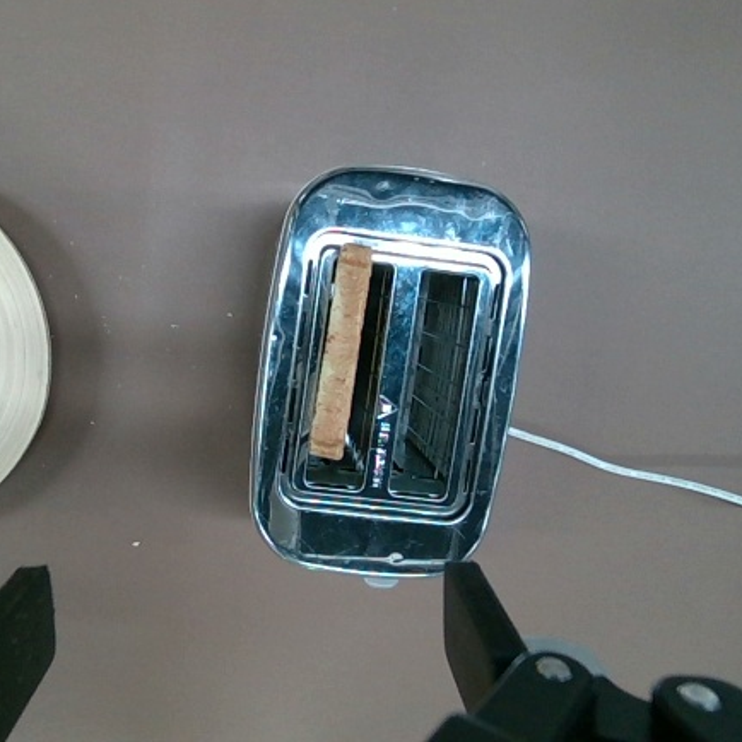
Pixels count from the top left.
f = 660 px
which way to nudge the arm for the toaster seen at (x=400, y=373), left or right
Right
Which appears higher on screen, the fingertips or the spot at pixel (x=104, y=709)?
The fingertips
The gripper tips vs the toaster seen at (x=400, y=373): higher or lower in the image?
Lower
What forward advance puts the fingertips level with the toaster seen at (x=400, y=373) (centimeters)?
23.5 cm
